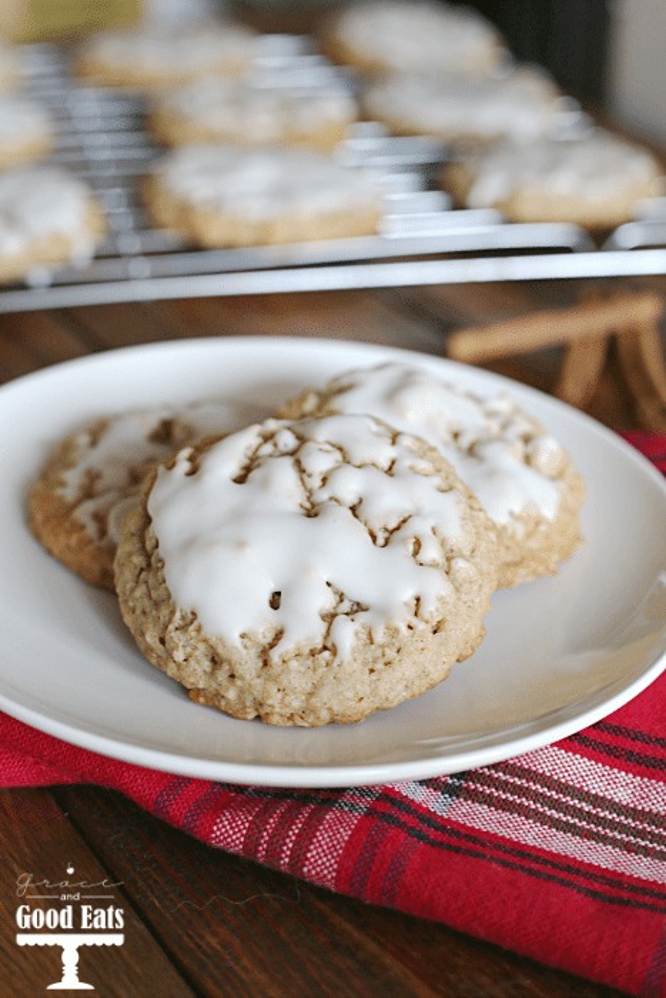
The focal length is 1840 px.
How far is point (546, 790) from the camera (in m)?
0.384
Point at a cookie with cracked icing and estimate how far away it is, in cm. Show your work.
Position in the image: (307, 570)
Edge pixels: (116, 579), (495, 562)
Apparent size = √((495 - 116)² + (579 - 562)²) = 379 px
True size ≈ 7.8 cm
Depth = focal length · true size / apparent size = 1840 · 7.8 / 379 = 37.9 cm
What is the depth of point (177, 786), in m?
0.378
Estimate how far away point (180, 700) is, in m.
0.378
